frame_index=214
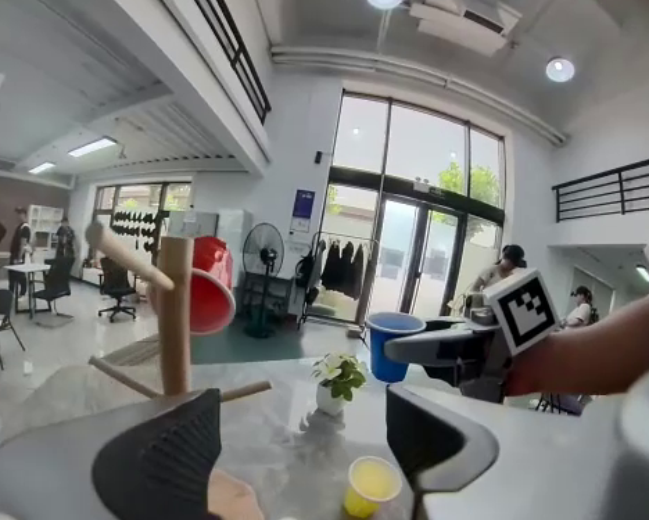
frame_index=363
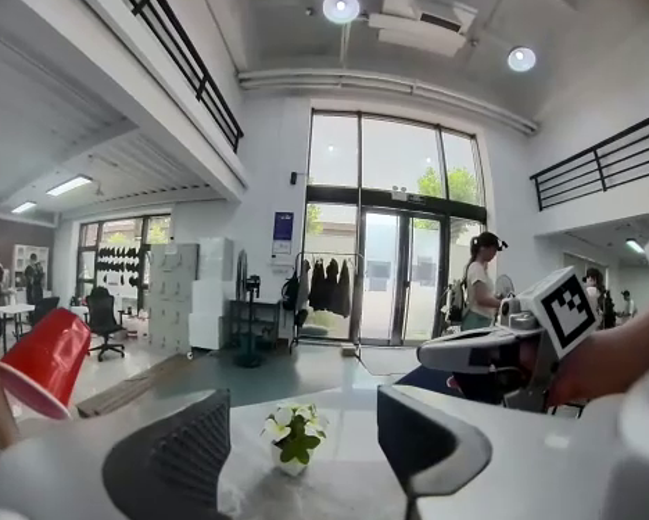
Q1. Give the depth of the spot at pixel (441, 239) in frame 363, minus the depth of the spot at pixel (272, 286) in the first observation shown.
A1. 0.51 m

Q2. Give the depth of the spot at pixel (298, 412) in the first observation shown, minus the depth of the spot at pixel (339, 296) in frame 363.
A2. -2.62 m

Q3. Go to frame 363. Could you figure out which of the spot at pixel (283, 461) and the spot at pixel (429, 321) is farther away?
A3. the spot at pixel (429, 321)

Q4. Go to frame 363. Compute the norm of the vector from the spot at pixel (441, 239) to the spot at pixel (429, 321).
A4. 1.54 m

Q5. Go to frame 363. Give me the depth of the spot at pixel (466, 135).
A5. 4.03 m

